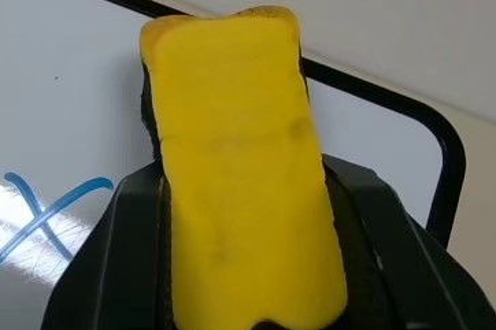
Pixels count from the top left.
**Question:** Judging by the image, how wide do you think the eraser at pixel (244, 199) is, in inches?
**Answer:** about 1.0 in

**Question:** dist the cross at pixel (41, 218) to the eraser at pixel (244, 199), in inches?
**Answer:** about 2.1 in

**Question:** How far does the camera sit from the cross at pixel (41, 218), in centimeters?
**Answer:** about 12.1 cm

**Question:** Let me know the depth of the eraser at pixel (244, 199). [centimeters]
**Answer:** about 8.7 cm

